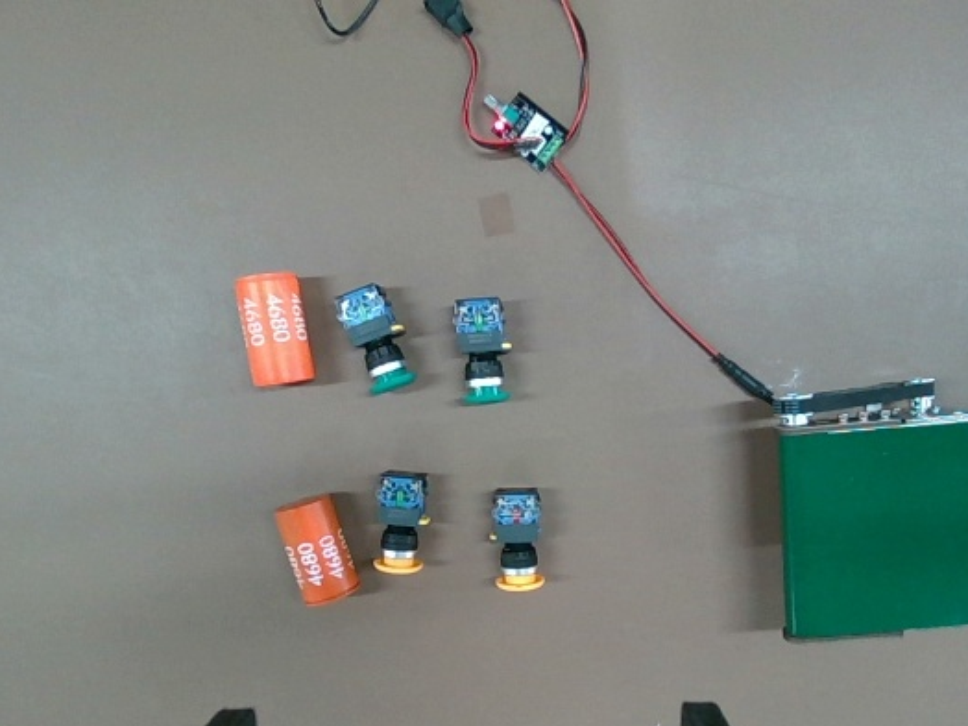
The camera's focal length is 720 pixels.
(1) Looking at this photo's reflection in a mirror, which side of the picture is the orange cylinder near (x=274, y=327) on, left or right?
Solution: right
(2) When the orange cylinder near (x=274, y=327) is dragged toward the photo's centre, which side of it trails, right or left?
Solution: left
